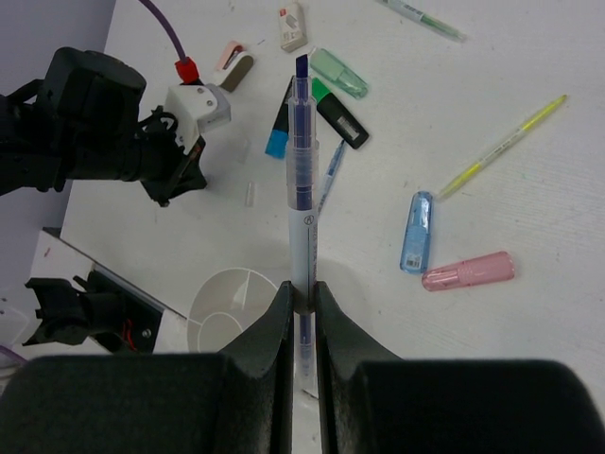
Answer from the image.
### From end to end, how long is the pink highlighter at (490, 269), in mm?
84mm

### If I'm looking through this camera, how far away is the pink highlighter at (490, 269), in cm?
34.9cm

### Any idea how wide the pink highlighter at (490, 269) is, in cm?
2.5cm

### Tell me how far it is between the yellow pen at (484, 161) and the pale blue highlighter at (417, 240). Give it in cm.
10.1cm

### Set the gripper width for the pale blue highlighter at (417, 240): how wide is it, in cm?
2.5cm

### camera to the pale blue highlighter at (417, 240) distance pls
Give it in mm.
382mm

